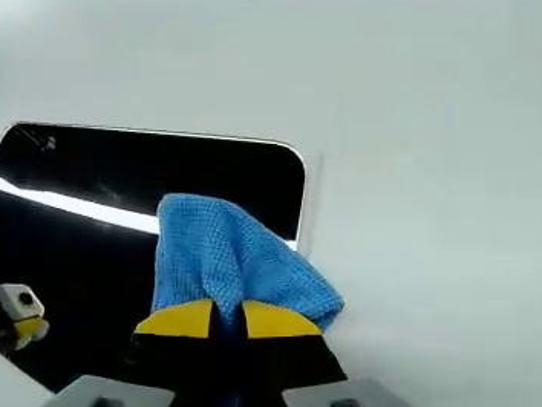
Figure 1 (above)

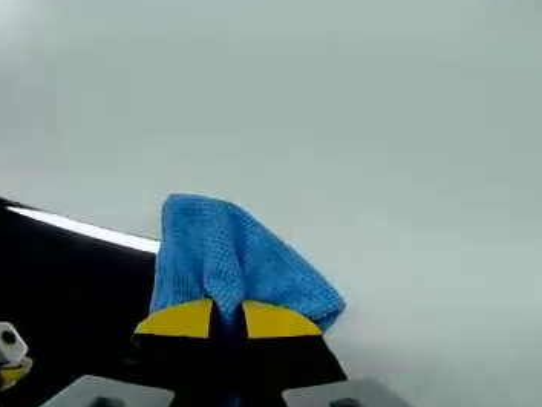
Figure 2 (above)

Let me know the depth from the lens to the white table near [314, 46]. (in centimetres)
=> 18.8
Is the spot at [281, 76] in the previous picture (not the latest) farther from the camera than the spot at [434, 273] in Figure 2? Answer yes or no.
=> Yes
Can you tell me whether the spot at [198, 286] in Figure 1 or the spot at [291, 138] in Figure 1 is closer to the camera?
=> spot at [198, 286] in Figure 1
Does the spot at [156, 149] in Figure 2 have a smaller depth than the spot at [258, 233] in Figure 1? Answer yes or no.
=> No
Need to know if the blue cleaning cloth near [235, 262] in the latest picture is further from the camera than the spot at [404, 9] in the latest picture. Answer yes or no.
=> No
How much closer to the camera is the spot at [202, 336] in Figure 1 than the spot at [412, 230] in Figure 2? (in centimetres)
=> 5.9
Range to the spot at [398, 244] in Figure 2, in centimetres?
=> 14.2
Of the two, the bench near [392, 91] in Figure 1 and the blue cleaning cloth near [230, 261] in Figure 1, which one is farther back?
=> bench
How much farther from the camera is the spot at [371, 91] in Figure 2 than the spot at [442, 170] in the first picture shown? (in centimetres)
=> 2.6
